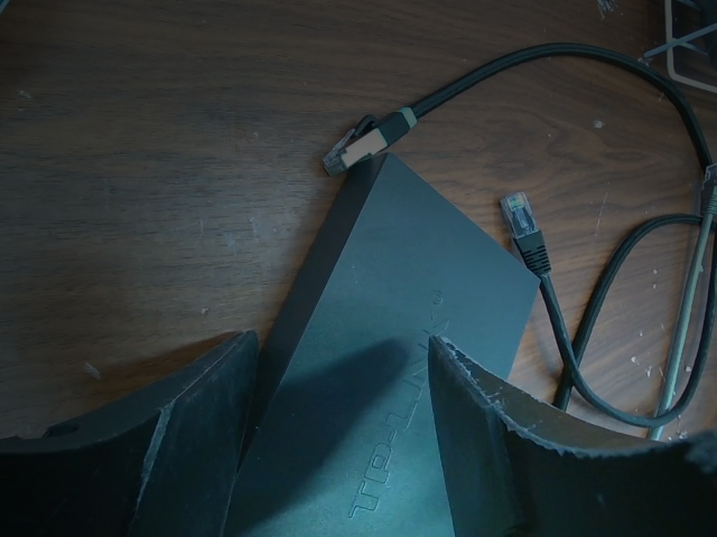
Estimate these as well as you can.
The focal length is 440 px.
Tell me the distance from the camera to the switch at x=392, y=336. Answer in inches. 6.1 inches
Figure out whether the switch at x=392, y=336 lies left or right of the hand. right
